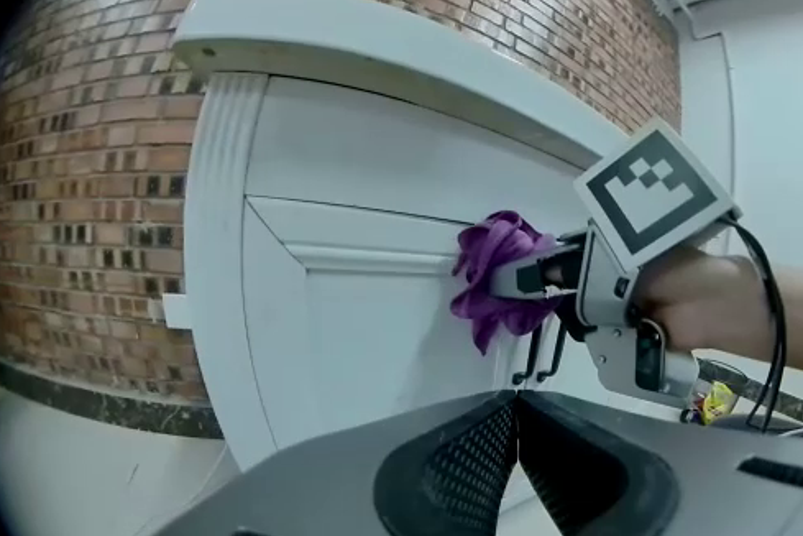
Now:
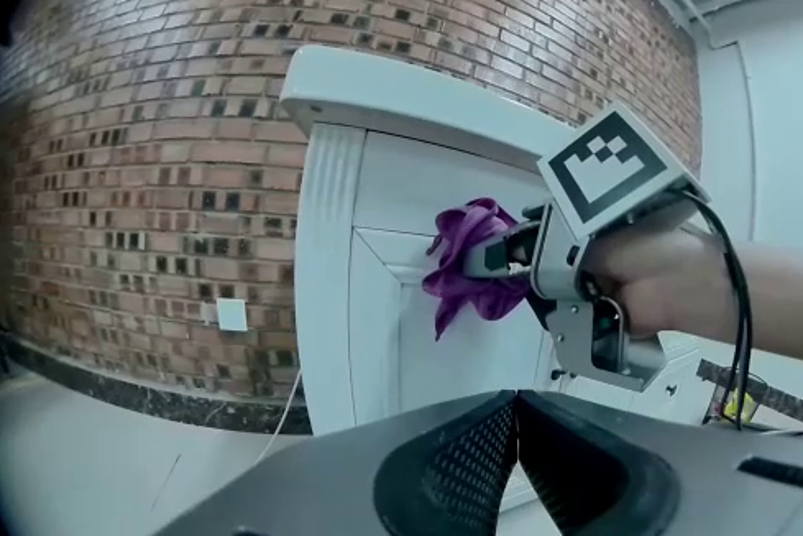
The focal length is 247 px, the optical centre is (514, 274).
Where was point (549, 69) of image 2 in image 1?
[523, 44]
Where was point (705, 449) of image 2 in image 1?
on the gripper
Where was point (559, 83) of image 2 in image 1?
[533, 59]
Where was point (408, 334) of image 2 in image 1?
[320, 333]
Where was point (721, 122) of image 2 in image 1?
[701, 112]
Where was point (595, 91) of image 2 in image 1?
[572, 70]
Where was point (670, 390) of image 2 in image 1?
hidden
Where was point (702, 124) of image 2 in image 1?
[681, 113]
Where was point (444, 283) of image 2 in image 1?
moved
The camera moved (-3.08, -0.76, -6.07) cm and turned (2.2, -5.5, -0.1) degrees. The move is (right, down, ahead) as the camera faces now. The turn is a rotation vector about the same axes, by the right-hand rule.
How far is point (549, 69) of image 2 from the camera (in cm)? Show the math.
Same point in image 1: (523, 44)
Lens distortion: too large to triangulate
Depth by eye ≈ 73.6 cm
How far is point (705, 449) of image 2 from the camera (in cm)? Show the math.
Same point in image 1: it moves with the camera, so can't triangulate
Depth by eye ≈ 5.2 cm
